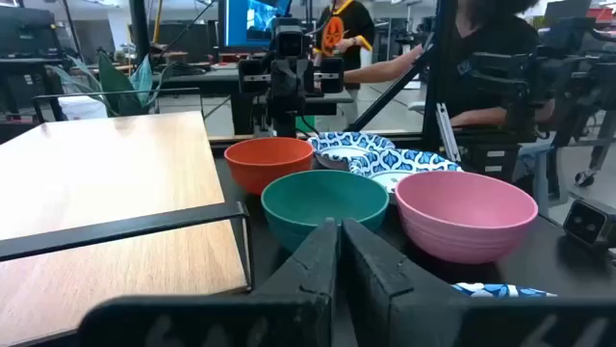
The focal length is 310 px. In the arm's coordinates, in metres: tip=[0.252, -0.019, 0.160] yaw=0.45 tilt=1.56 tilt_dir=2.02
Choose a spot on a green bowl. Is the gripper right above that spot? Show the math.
Green bowl: pixel (323, 201)
Where the gripper would land: (338, 294)
Offset right in the image ≈ 0.005 m (as if seen from straight overhead; perspective puts the point's pixel left of the landing spot)
Offset up in the image ≈ 0.297 m
Image right, in the arm's axes = (cos(yaw), sin(yaw)) = (cos(0.45), sin(0.45)) = (0.900, 0.435)
Image up, in the arm's axes = (-sin(yaw), cos(yaw)) = (-0.435, 0.900)
Move = offset right × image right + offset up × image up = 0.005 × (0.900, 0.435) + 0.297 × (-0.435, 0.900) = (-0.125, 0.269) m
Target = tip + move = (0.252, -0.019) + (-0.125, 0.269) = (0.127, 0.250) m
Length of the move = √((-0.125)² + 0.269²) = 0.297 m
Lined up (within 0.02 m)? 0.297 ≥ 0.02, so no
